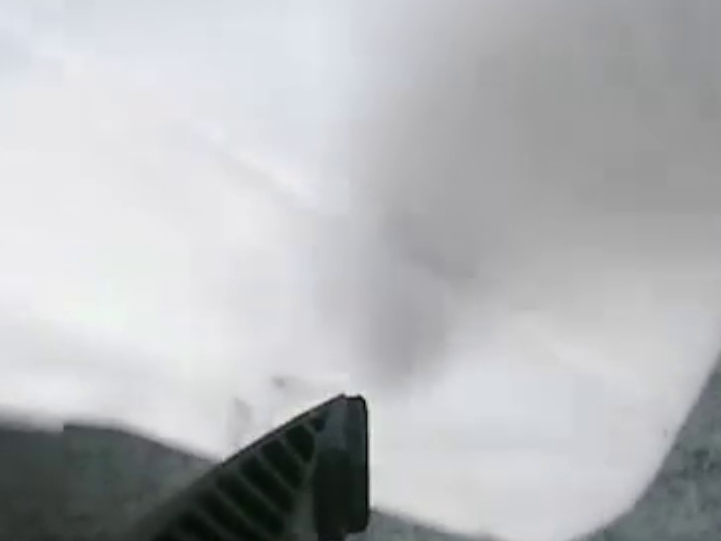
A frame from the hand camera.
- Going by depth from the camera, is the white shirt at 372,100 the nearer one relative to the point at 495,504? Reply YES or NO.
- YES
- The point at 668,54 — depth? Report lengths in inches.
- 5.6 inches
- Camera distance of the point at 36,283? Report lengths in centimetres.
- 17.0 centimetres
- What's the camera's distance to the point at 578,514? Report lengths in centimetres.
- 20.0 centimetres
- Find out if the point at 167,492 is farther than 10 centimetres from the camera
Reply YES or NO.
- YES
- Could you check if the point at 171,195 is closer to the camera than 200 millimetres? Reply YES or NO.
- YES
